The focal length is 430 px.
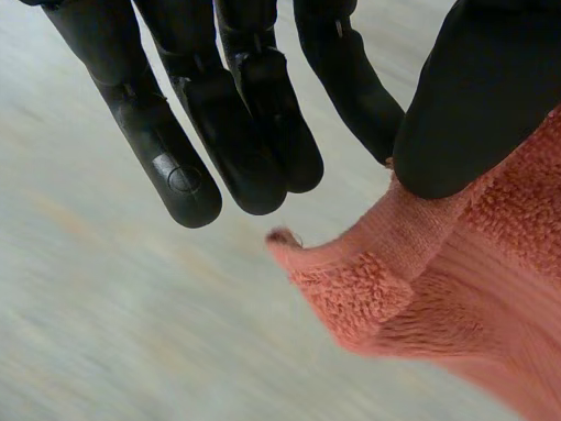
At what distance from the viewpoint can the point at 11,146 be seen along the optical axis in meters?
0.552

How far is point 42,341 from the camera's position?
48.1cm

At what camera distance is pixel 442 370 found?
39.4 cm

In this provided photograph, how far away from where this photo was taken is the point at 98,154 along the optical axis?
0.524m

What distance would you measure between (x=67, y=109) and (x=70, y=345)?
28.3 centimetres

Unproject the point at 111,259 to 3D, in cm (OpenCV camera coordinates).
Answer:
(-18.6, 5.5, 48.8)

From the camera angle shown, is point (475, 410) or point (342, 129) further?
point (342, 129)

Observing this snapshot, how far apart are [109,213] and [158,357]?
172 mm

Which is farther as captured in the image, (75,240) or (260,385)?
(75,240)

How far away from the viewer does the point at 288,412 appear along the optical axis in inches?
16.26

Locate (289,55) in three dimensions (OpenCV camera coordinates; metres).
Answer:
(0.012, -0.182, 0.509)

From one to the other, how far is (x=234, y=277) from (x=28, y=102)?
35.6 centimetres

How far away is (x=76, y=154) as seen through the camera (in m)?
0.530

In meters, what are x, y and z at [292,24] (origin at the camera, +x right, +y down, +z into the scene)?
(0.014, -0.223, 0.521)

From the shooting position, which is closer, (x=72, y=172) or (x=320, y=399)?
(x=320, y=399)

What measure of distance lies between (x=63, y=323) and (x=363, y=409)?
33.2 centimetres

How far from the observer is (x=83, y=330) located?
475 mm

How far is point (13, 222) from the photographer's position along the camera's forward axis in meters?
0.524

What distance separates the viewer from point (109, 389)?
454mm

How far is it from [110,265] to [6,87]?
288 mm

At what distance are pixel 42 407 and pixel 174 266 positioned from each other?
0.659ft
